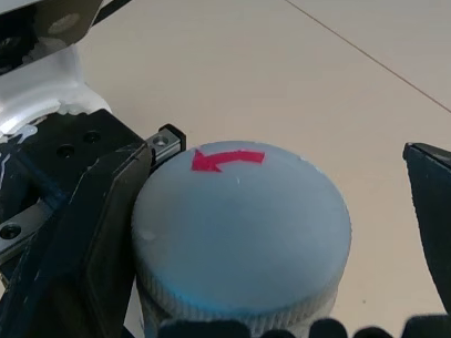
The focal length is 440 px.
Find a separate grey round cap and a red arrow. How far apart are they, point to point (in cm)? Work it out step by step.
Separate grey round cap: at (243, 223), depth ~ 9.4 cm
Red arrow: at (203, 162), depth ~ 11.0 cm
Difference across the image ~ 1.6 cm
Depth difference = 11.0 - 9.4 = 1.6 cm
Straight-line distance = sqrt(difference across the image**2 + depth difference**2) = sqrt(1.6**2 + 1.6**2) = 2.3 cm
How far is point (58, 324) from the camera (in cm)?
7.3
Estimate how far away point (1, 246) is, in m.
0.12
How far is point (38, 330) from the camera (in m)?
0.07
